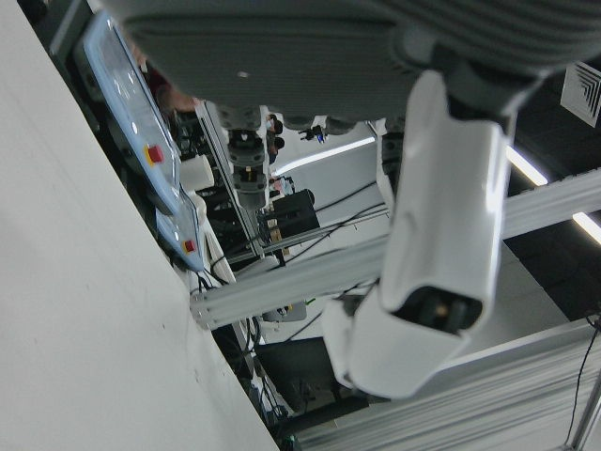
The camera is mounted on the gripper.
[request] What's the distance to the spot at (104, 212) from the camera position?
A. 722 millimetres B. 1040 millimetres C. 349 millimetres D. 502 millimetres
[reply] D. 502 millimetres
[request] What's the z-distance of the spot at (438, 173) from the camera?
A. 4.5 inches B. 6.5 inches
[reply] A. 4.5 inches
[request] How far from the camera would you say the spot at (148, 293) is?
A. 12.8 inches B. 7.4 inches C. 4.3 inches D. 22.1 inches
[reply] D. 22.1 inches
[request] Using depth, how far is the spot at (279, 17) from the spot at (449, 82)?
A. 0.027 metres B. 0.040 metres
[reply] B. 0.040 metres
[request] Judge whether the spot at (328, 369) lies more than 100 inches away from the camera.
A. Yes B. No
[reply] B. No
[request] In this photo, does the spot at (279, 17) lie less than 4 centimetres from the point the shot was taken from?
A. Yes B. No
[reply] B. No
